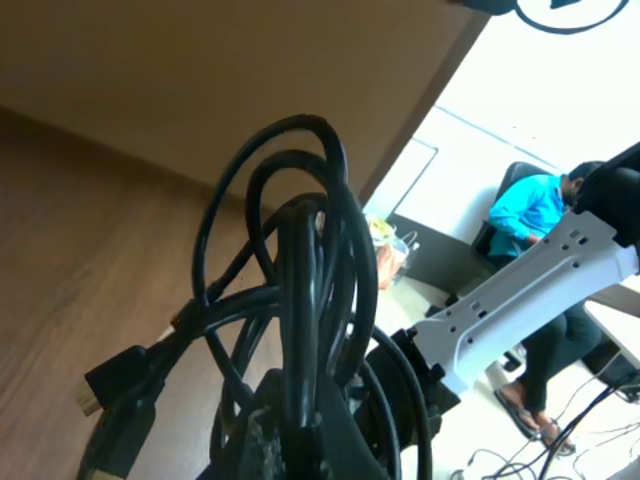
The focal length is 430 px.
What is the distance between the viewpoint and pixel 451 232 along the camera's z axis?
2903 mm

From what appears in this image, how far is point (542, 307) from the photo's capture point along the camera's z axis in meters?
0.391

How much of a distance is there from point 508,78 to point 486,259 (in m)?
1.019

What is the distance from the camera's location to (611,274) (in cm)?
37.2

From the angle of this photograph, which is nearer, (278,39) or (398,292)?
(278,39)

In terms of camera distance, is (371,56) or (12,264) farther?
(371,56)

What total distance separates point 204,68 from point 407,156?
1.982 meters

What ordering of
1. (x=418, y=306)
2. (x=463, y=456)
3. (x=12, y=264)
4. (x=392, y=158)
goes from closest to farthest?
1. (x=12, y=264)
2. (x=392, y=158)
3. (x=463, y=456)
4. (x=418, y=306)

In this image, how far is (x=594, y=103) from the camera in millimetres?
2472

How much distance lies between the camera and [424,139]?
8.403ft

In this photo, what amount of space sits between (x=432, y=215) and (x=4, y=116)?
245.1cm

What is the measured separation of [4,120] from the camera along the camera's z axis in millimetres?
736

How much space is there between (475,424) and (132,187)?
1976 mm

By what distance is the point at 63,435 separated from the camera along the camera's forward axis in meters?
0.367

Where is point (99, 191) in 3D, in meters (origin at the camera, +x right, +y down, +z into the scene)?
(-0.361, -0.080, 0.694)

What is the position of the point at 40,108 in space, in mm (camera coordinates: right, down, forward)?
(-525, -247, 790)

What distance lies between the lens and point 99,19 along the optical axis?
721 mm

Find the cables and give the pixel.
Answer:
(312, 294)
